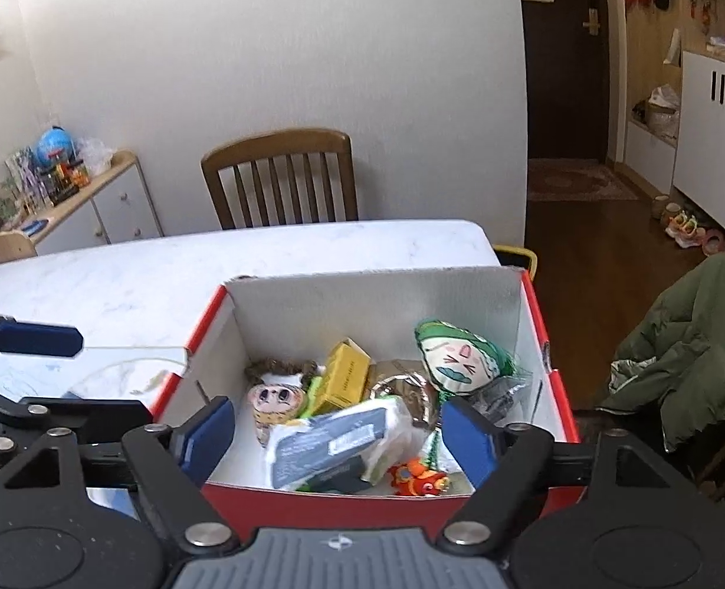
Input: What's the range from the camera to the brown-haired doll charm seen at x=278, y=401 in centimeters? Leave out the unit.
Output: 37
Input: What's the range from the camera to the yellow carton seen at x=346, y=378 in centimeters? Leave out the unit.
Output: 38
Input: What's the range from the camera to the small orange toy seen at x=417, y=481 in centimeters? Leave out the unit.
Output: 30
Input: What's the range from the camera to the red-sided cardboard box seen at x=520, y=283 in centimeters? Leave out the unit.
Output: 37
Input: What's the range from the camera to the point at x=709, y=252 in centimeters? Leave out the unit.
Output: 170
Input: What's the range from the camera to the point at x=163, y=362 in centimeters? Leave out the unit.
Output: 48
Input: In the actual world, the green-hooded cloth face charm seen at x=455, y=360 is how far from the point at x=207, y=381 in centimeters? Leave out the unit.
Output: 21
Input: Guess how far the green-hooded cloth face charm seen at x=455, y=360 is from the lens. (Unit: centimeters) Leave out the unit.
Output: 33
